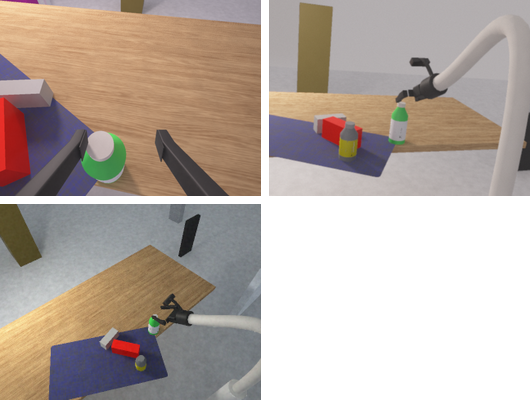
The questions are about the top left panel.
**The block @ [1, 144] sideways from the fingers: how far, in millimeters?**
It's 198 millimeters to the left.

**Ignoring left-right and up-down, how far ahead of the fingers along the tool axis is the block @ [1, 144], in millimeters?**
I'd say 57 millimeters.

